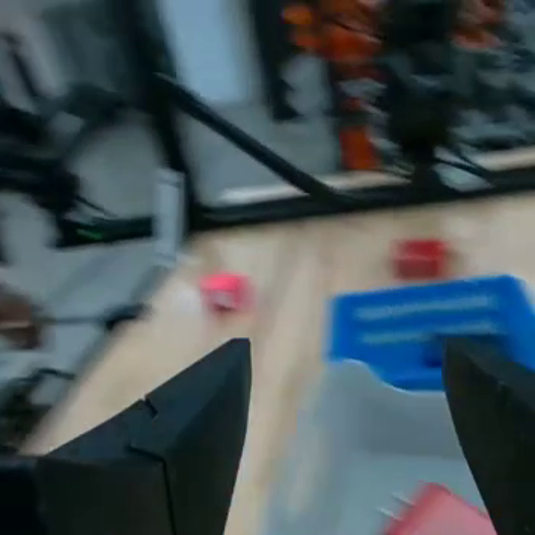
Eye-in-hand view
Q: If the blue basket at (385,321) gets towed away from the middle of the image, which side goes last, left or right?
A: left
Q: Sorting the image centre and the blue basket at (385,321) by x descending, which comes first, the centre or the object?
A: the object
